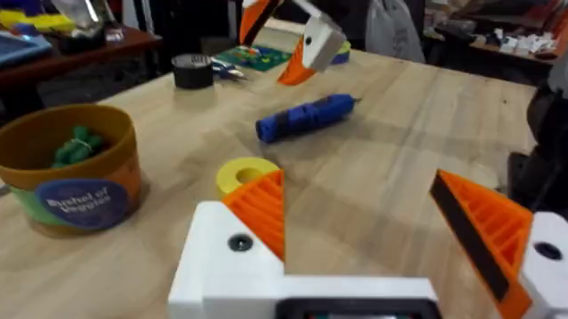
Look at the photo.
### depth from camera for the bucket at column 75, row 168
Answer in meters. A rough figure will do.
roughly 0.30 m

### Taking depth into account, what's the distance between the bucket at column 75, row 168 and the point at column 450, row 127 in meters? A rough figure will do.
roughly 0.59 m

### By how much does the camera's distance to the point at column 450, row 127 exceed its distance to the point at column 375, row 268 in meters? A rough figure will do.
roughly 0.26 m

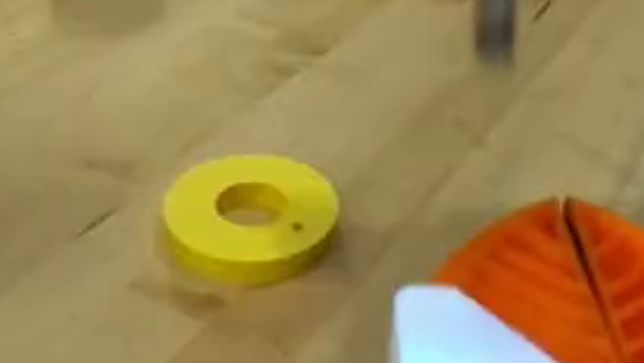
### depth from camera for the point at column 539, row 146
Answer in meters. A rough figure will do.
roughly 0.52 m

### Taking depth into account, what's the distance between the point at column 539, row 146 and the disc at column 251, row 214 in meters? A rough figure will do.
roughly 0.19 m

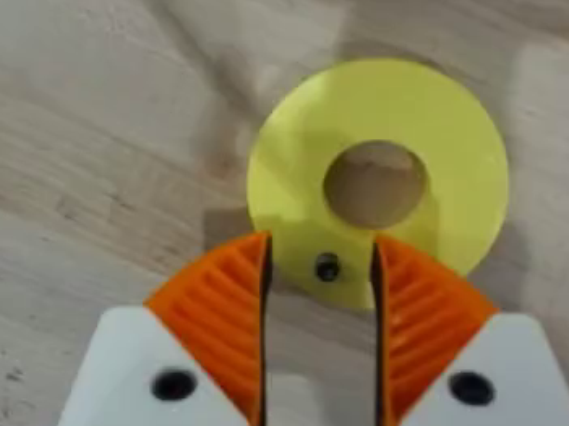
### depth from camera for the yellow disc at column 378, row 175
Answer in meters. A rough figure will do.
roughly 0.21 m

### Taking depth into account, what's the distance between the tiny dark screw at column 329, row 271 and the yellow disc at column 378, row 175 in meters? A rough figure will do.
roughly 0.04 m

